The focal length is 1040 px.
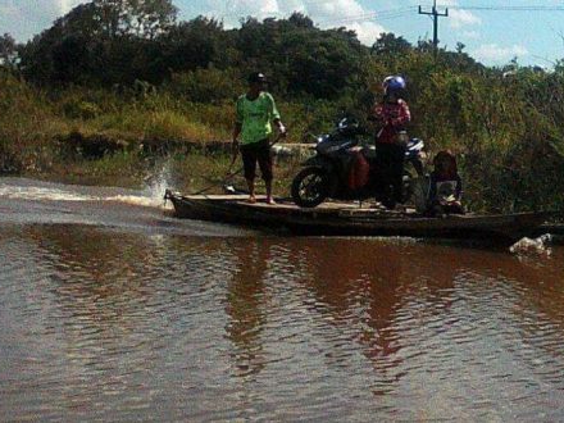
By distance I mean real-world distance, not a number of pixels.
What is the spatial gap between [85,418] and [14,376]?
2.40 feet

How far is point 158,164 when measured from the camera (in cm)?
2056

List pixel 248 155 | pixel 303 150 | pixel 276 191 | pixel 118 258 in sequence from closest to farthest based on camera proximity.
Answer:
pixel 118 258 < pixel 248 155 < pixel 276 191 < pixel 303 150

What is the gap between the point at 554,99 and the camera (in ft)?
42.0

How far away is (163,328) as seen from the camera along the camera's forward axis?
19.6ft

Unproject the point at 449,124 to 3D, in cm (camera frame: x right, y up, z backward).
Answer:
(252, 130, -1558)

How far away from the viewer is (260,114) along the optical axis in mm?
11305

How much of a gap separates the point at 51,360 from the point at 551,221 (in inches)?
306

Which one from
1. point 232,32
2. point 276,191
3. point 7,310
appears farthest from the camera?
point 232,32

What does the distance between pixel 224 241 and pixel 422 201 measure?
2069mm

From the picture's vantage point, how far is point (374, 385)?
496 centimetres

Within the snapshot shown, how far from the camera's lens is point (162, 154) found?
72.5 feet

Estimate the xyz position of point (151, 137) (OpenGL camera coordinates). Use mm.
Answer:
(-3001, 1701, -24159)

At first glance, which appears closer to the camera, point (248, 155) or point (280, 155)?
point (248, 155)

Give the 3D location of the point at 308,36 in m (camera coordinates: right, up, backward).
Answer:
(1.20, 7.98, -47.49)

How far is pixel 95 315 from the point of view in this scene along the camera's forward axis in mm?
6256

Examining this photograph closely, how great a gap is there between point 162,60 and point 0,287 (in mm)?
42081

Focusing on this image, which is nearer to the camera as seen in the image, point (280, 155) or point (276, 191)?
point (276, 191)

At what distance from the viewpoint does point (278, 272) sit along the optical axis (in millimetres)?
8217

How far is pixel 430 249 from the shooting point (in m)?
9.84

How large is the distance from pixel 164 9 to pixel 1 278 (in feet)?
158

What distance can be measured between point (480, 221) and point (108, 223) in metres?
3.95
